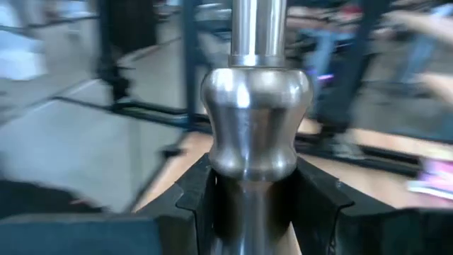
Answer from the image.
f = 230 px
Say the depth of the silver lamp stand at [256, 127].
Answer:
approximately 72 mm
